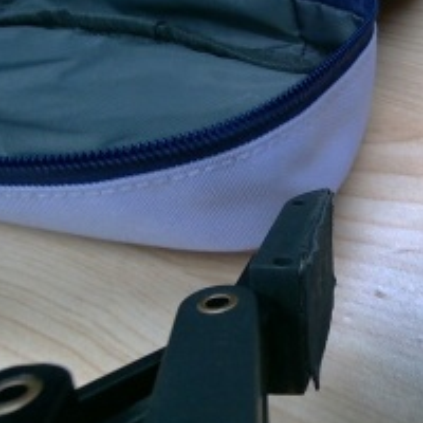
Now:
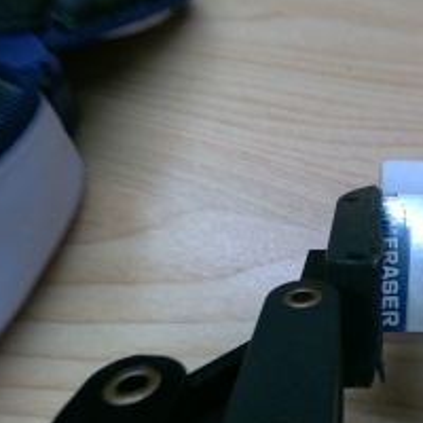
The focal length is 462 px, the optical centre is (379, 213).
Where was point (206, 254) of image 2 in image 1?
out of view
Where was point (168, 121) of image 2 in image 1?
[421, 61]
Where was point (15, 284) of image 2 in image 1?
[351, 152]
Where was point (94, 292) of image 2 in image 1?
[383, 179]
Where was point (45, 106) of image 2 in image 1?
[374, 23]
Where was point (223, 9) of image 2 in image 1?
out of view
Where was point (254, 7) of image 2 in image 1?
out of view
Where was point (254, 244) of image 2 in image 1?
out of view
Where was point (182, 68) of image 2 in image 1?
out of view
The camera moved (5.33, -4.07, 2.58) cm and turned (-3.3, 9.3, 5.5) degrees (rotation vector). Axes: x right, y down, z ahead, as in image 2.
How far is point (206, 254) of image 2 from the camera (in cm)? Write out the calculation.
Same point in image 1: out of view, so can't triangulate
Depth by eye ≈ 13.3 cm
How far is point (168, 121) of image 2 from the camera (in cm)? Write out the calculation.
Same point in image 1: (421, 61)
Lens distortion: small
Without the rotation = (421, 61) rotated by (3.3, -9.3, -5.5) degrees = (330, 31)
Parallax in x = 330 − 168 = 162 px
Pixels from centre = 330 − 379 = -49 px
Depth = (focal length × move right − pixels from centre × move ahead) ÷ parallax = (462 × 5.33 − (-49) × 2.58) ÷ 162 = (2462.46 − (-126.42)) ÷ 162 = 2588.88 ÷ 162 = 16.0 cm
